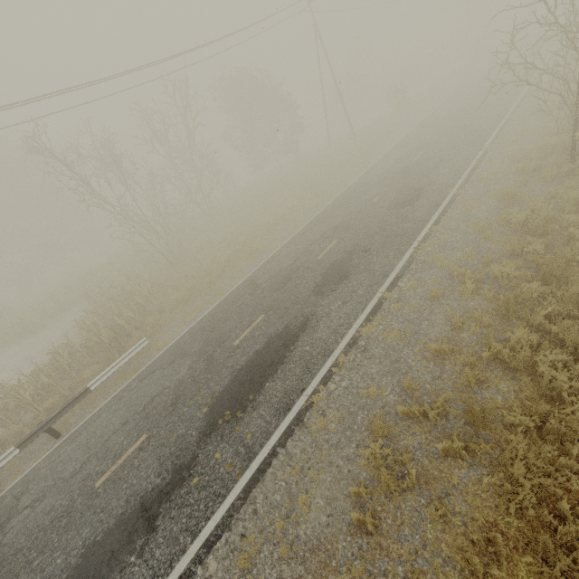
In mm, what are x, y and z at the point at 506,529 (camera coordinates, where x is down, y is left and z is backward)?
(3494, -3152, -4211)

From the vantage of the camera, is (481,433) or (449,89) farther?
(449,89)

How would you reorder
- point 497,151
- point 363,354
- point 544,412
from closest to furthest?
point 544,412 → point 363,354 → point 497,151

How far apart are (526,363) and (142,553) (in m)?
8.40

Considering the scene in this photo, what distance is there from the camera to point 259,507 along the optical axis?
569 centimetres

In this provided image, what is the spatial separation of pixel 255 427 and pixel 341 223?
10.4 meters

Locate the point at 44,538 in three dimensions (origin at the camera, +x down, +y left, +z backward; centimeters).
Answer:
(590, 579, -685)

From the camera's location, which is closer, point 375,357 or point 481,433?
point 481,433

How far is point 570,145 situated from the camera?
10.3 m

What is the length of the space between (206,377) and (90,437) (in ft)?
14.0

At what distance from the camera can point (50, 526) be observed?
706 cm

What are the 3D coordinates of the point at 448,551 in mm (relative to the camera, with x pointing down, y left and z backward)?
(3813, -2312, -4215)

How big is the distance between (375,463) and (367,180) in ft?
54.4

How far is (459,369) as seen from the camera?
6250 millimetres

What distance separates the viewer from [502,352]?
5934 millimetres

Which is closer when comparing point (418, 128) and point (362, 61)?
point (418, 128)

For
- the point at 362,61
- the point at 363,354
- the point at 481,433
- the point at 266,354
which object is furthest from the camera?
the point at 362,61

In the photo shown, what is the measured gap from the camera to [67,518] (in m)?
7.04

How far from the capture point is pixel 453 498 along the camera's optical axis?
4633 mm

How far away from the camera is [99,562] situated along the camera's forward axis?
19.4ft

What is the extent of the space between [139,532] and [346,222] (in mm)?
13169

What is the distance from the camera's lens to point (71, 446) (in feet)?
30.7
